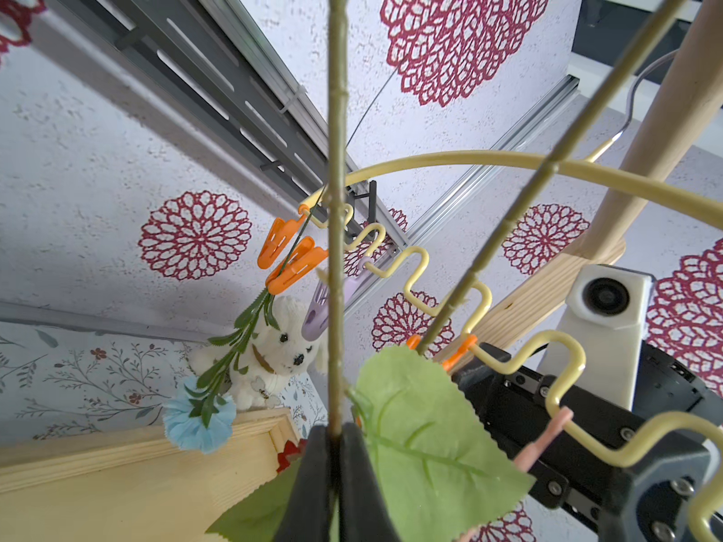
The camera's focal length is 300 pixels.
line length pixel (77, 394) to the white plush dog located at (277, 348): 9.2 inches
dist pixel (167, 513) to pixel (59, 369): 7.8 inches
the white plush dog located at (277, 348) camera depth: 17.3 inches
pixel (466, 135) depth from viewpoint: 27.3 inches
